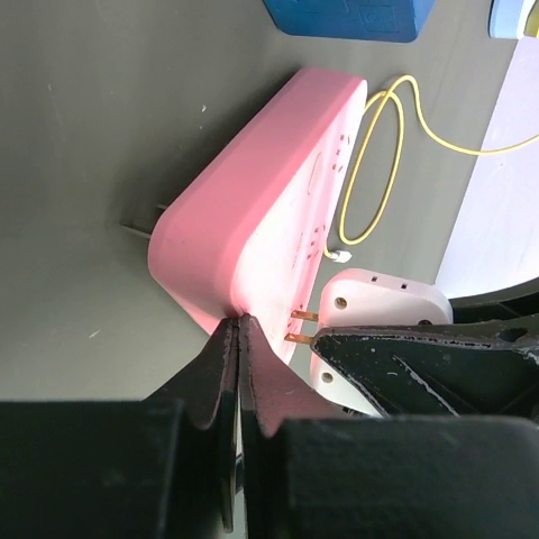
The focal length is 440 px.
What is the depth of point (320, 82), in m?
0.187
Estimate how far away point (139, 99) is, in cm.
13.9
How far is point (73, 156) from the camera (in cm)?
12.8
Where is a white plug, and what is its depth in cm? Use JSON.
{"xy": [339, 257], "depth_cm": 31.9}
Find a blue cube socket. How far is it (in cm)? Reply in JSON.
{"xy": [394, 21], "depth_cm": 14.9}
